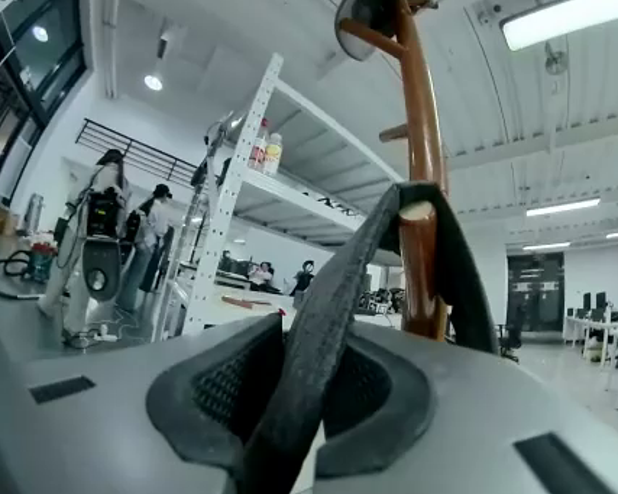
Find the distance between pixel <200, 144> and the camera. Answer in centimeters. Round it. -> Around 529 centimeters.
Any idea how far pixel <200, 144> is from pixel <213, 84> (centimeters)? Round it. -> The distance is about 214 centimeters.
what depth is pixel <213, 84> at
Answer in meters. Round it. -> That's 3.53 meters.
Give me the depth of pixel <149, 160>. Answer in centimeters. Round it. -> Estimated at 480 centimeters.
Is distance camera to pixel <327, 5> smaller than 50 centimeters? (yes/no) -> No
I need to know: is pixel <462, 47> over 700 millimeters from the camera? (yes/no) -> Yes
